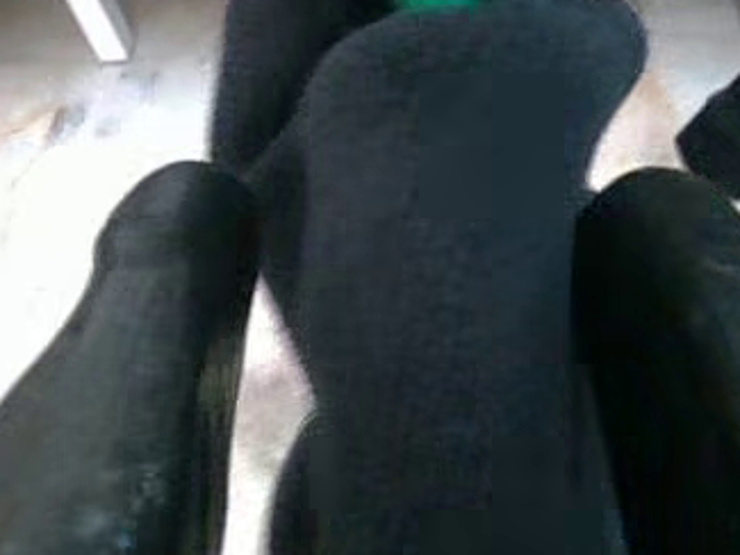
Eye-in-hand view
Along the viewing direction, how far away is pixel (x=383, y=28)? 7.1 cm
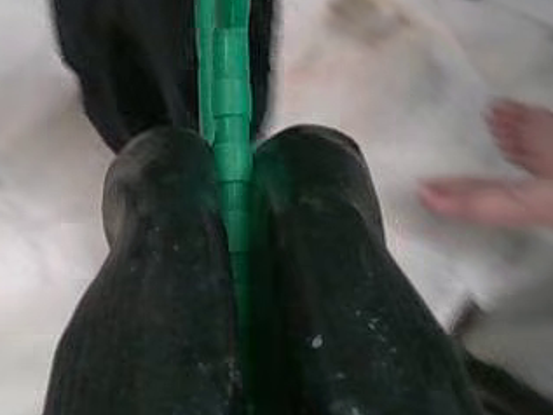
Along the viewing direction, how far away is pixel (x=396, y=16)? 97.2 cm
